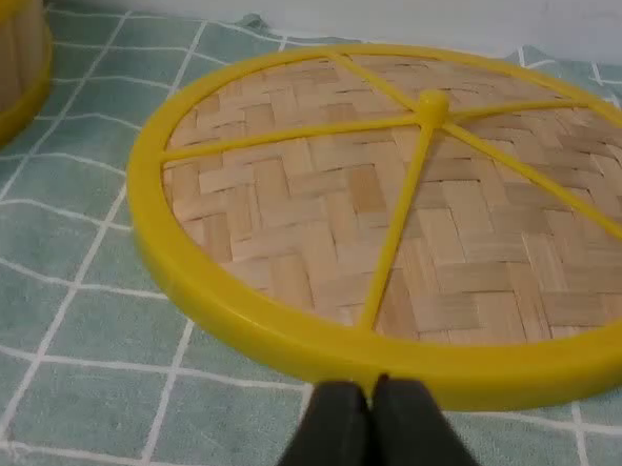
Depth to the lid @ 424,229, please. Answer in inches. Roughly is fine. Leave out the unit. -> 14
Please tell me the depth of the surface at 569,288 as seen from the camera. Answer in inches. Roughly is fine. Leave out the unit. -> 14
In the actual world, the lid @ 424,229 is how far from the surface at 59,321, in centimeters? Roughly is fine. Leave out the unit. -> 14
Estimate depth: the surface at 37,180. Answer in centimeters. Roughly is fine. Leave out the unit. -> 42
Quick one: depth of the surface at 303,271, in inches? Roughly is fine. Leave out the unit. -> 14
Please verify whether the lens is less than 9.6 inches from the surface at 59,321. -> no
